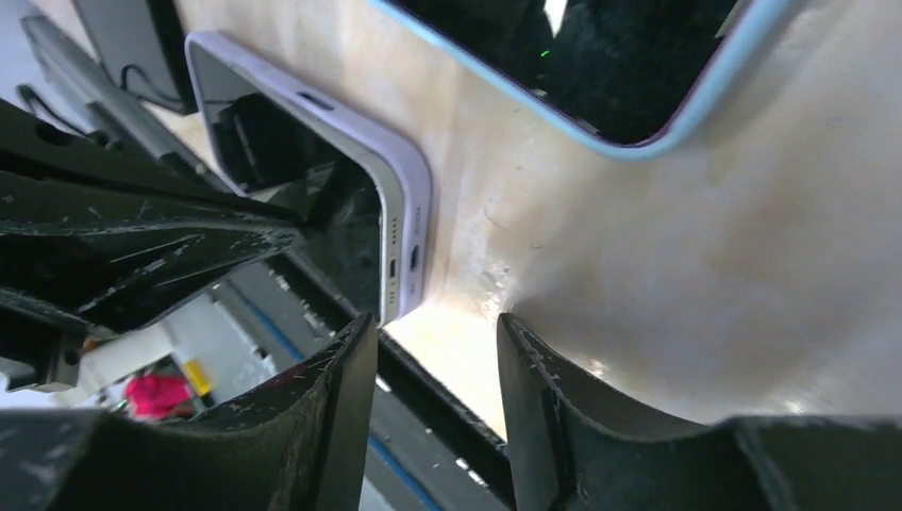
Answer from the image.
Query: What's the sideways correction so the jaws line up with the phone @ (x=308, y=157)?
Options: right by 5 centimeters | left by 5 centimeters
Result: left by 5 centimeters
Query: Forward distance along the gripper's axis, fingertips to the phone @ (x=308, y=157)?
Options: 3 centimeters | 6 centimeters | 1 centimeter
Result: 6 centimeters
